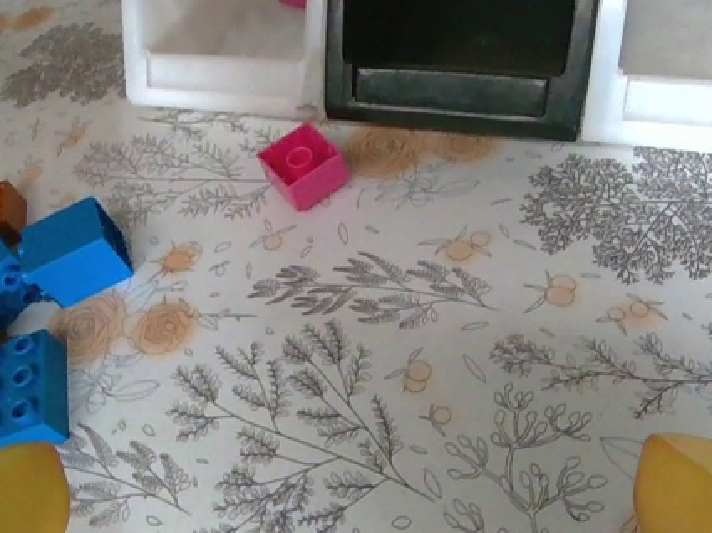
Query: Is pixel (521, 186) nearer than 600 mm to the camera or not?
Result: Yes
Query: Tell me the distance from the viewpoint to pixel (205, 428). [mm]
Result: ~271 mm
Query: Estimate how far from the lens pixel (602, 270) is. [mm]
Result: ~276 mm
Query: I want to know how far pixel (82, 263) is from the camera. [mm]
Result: ~304 mm
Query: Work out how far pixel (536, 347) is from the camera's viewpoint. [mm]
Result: ~262 mm
